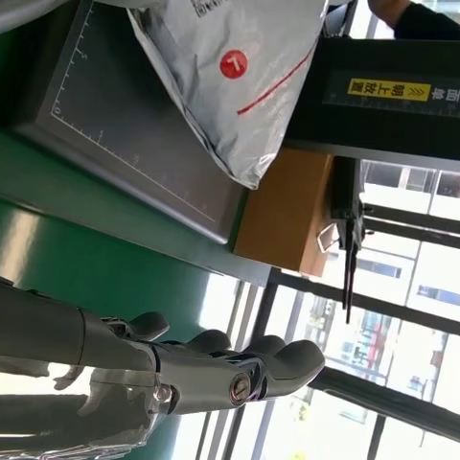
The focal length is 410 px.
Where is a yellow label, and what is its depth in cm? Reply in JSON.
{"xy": [374, 88], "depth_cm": 51.4}
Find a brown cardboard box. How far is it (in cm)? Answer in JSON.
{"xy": [287, 215], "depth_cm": 67.5}
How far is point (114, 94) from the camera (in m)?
0.328
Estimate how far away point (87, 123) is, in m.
0.311
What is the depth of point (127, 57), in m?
0.331
